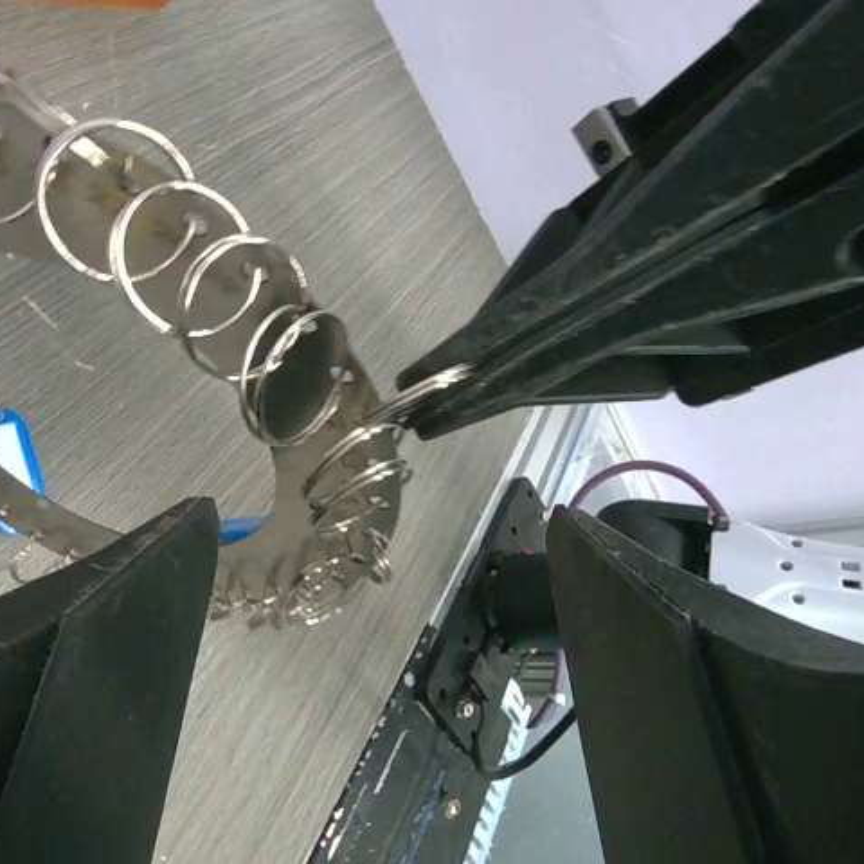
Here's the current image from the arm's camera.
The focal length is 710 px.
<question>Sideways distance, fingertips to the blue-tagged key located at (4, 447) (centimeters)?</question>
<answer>14.0 left</answer>
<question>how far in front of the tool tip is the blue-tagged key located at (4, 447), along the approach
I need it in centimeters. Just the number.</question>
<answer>7.8</answer>
